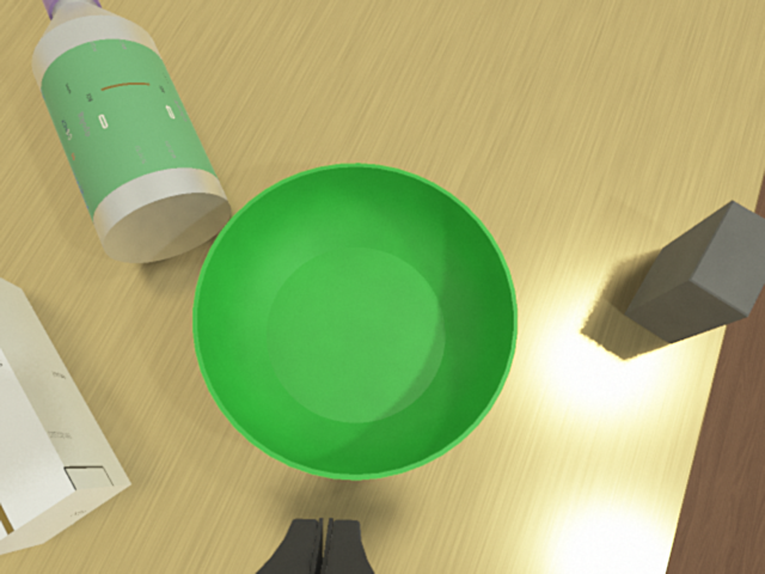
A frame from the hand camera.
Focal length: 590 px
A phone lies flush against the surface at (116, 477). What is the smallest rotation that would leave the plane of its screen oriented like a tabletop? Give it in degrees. 90
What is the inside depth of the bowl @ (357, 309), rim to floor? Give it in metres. 0.050
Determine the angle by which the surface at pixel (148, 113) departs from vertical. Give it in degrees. 61
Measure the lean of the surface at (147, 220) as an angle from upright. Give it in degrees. 0
